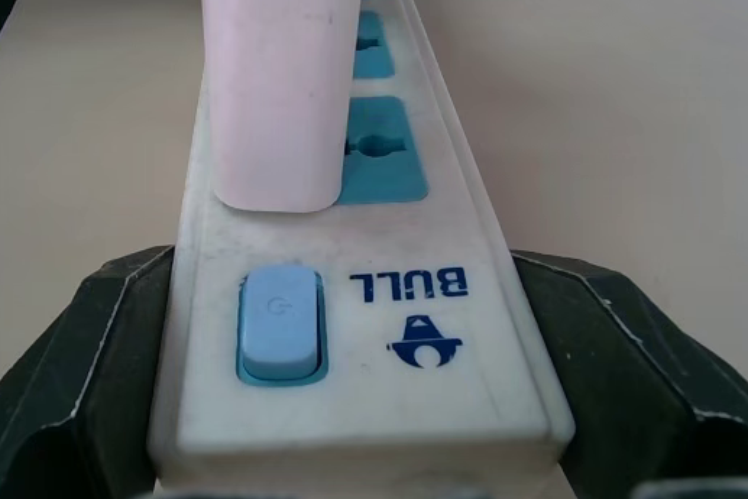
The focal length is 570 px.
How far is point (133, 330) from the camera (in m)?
0.075
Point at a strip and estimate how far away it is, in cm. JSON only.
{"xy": [347, 343], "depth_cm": 8.2}
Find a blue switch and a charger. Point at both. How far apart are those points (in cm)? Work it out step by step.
Blue switch: pixel (281, 324), depth ≈ 8.0 cm
Charger: pixel (278, 39), depth ≈ 7.9 cm
Offset across the image ≈ 4.0 cm
Depth offset = 8.0 − 7.9 = 0.1 cm
Total distance = √(offset across the image² + depth offset²) = √(4.0² + 0.1²) = 4.0 cm
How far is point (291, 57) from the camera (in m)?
0.080
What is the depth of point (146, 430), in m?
0.073
